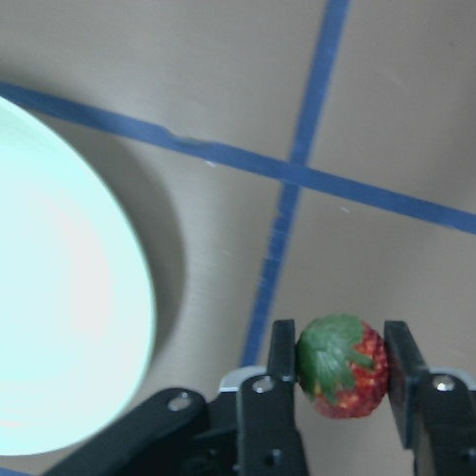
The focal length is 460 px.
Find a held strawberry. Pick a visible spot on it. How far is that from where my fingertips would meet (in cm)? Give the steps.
Where the fingertips would meet: pixel (341, 349), depth: about 15.9 cm
Held strawberry: pixel (340, 367), depth: about 13.5 cm
Ahead = object depth - fingertip depth = 13.5 - 15.9 = -2.4 cm
Right of the fingertips: about -0.2 cm
Down from the fingertips: about 0.0 cm
Total distance = sqrt(ahead^2 + right^2 + down^2) = sqrt((-2.4)^2 + (-0.2)^2 + 0.0^2) = 2.4 cm
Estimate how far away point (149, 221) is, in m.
0.219
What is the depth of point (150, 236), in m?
0.221
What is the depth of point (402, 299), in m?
0.230
